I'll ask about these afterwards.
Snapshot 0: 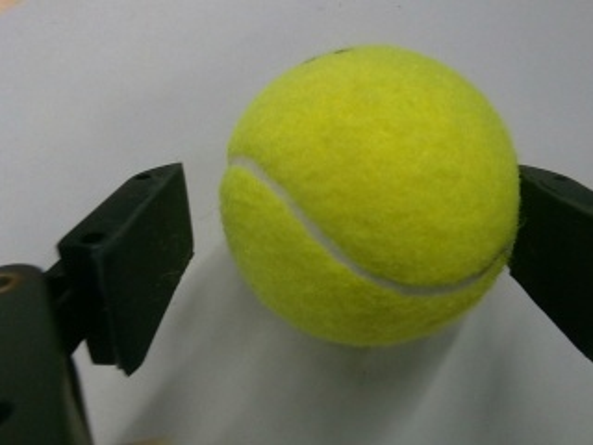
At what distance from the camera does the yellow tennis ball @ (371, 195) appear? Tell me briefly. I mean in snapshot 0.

Depth: 6.3 cm.

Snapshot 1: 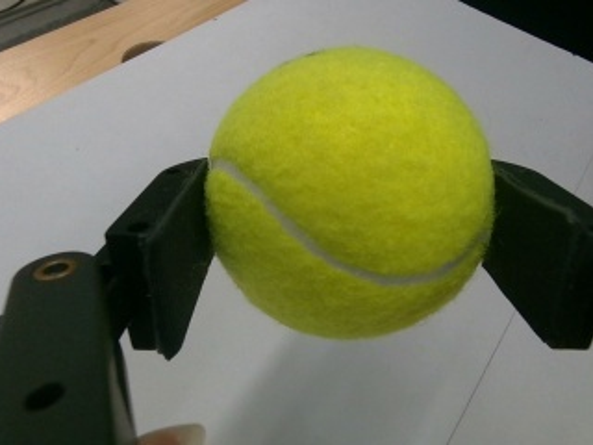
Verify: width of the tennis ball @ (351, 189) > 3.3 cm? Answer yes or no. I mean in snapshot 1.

Yes

